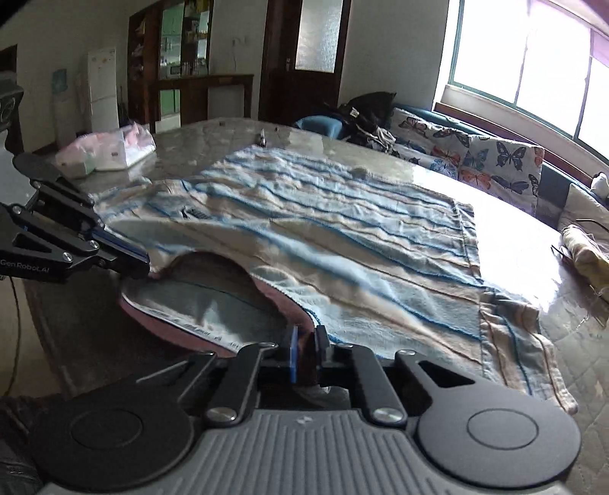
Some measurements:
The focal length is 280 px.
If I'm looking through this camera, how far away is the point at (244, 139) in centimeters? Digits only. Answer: 58
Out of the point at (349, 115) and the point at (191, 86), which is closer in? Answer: point at (349, 115)
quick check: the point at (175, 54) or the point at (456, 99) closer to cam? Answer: point at (456, 99)
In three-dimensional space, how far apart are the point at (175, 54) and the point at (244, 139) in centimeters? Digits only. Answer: 480
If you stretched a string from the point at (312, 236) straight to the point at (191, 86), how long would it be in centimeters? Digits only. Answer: 277
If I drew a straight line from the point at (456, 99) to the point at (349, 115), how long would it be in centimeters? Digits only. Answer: 134
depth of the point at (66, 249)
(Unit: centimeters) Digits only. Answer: 13
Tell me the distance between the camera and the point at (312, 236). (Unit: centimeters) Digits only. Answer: 29
